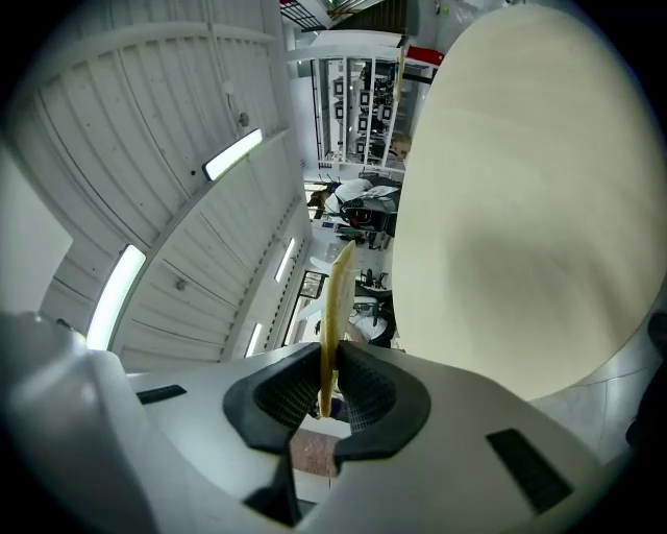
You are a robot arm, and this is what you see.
far object pixel x=262, y=212 vs pixel x=383, y=312: pixel x=262, y=212
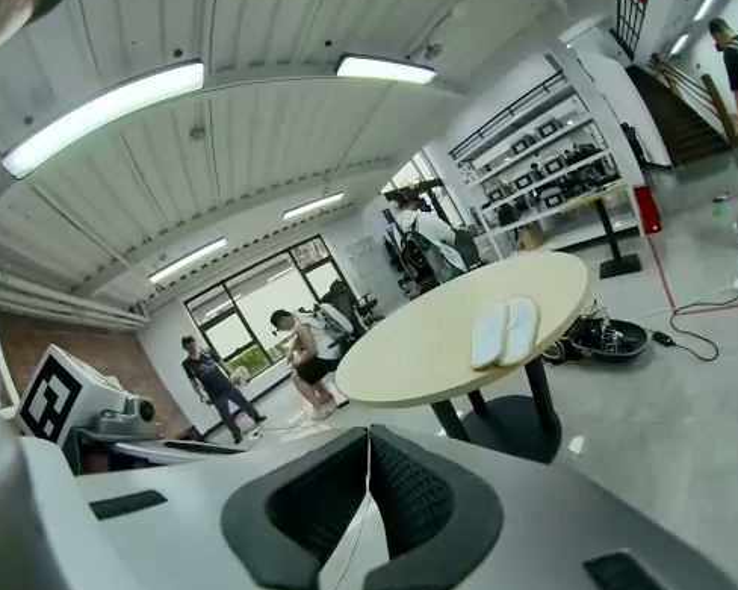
far object pixel x=548, y=294 vs pixel x=223, y=270: pixel x=223, y=270
